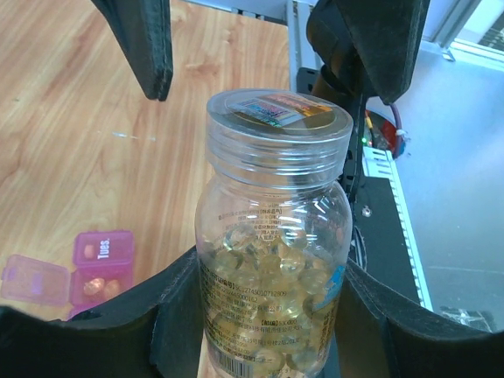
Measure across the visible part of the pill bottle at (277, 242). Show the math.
True size ≈ 4.7 cm
Edges: (196, 241), (349, 243)
Size in pixels = √((349 − 196)² + (243 − 241)²) = 153 px
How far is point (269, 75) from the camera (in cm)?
45.2
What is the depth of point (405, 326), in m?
0.069
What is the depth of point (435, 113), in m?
0.495
